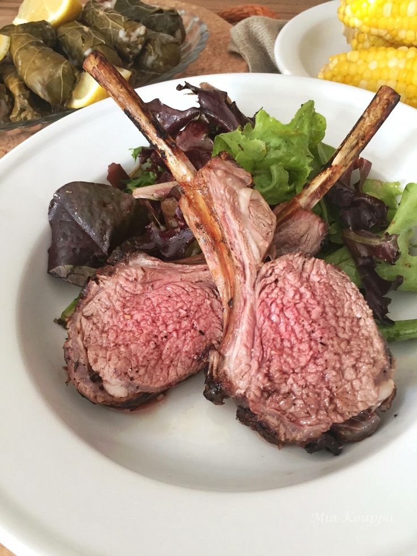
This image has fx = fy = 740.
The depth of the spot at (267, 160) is 12.0 inches.
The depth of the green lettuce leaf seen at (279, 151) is 11.9 inches.
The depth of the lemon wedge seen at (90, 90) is 15.7 inches.
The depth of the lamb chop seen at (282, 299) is 10.5 inches.
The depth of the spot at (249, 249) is 10.8 inches.
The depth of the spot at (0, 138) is 15.7 inches.
